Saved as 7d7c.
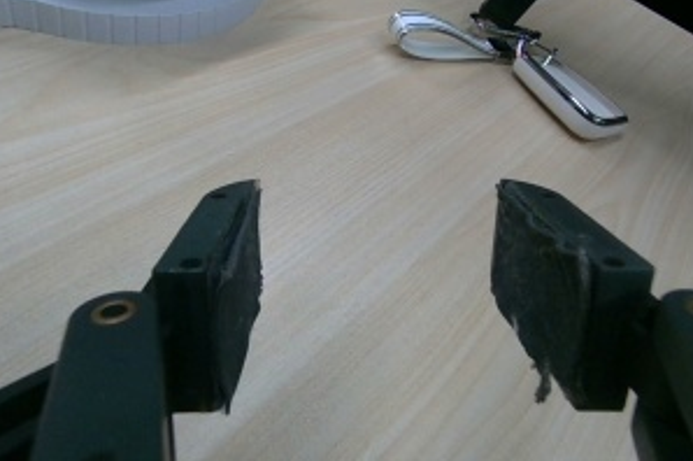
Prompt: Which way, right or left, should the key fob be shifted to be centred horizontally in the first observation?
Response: left

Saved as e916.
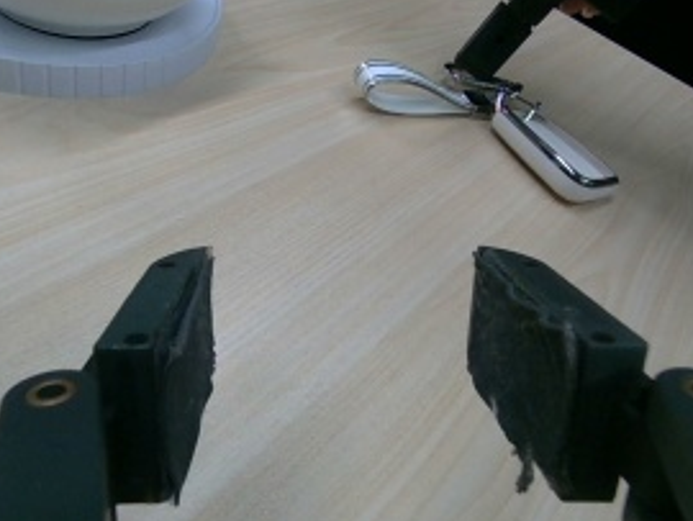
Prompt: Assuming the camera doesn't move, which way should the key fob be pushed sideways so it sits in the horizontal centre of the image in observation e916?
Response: left

